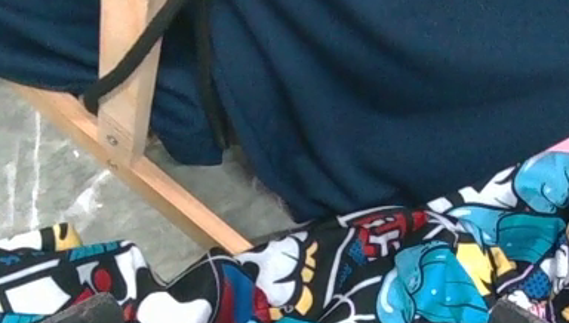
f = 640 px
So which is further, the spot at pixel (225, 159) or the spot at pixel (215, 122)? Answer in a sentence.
The spot at pixel (225, 159) is further.

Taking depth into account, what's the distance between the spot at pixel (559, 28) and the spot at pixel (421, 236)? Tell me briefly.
15.1 centimeters

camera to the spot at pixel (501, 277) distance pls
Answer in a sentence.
It's about 37.7 centimeters away.

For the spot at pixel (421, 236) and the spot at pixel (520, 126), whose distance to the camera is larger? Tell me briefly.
Farther: the spot at pixel (421, 236)

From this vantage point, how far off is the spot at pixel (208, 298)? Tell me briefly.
30.3 centimeters from the camera.

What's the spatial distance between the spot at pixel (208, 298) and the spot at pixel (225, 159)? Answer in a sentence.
I'd say 12.4 centimeters.

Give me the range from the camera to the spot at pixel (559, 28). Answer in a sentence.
I'd estimate 25.9 centimeters.

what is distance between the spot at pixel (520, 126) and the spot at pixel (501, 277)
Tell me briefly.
About 10.6 centimeters, straight-line.

